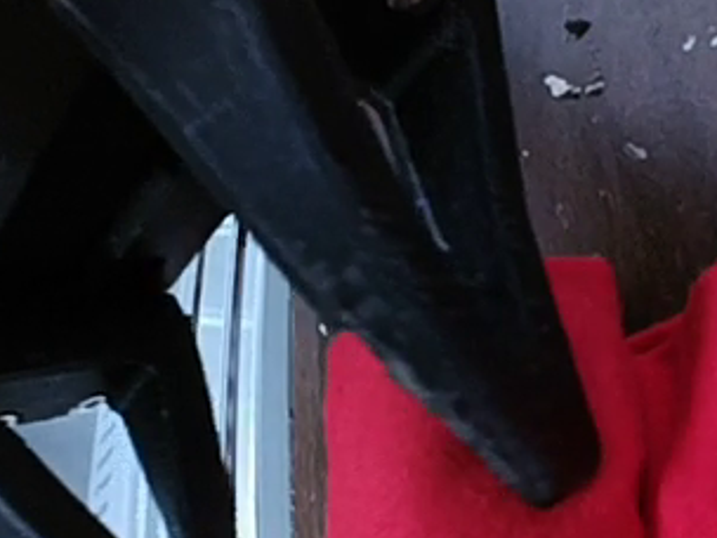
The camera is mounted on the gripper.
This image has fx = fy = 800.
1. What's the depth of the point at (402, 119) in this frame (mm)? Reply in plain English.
Along the camera's viewing axis, the point at (402, 119) is 108 mm out.
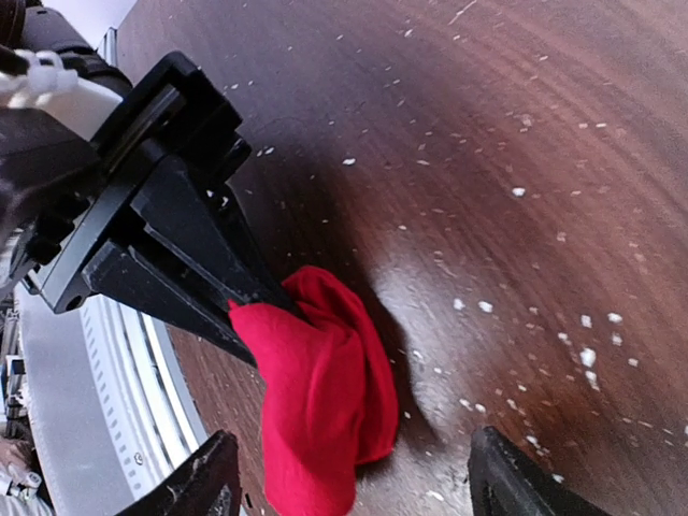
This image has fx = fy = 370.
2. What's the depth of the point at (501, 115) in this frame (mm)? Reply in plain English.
Along the camera's viewing axis, the point at (501, 115) is 124 mm out.
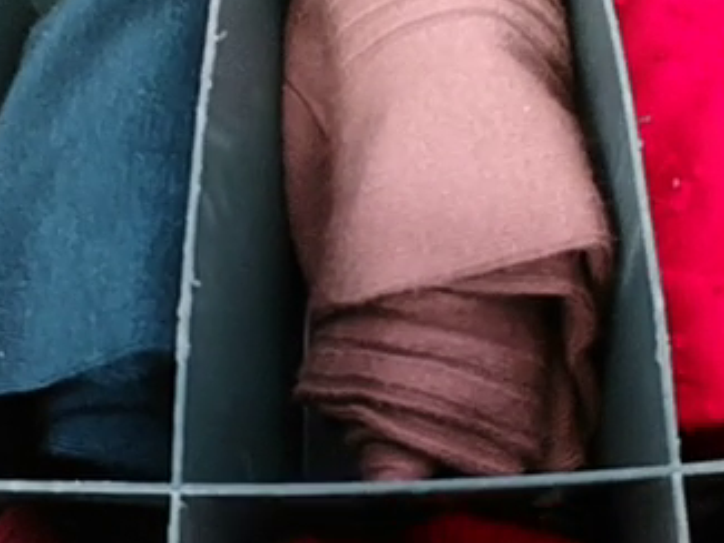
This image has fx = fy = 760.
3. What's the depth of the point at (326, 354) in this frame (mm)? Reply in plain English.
Along the camera's viewing axis, the point at (326, 354) is 123 mm out.
